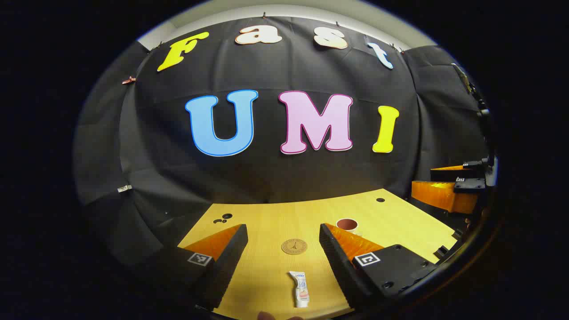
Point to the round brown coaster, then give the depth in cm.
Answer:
<294, 246>, 43cm
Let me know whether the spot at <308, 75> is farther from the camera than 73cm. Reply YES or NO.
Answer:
NO
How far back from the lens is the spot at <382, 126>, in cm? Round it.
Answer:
63cm
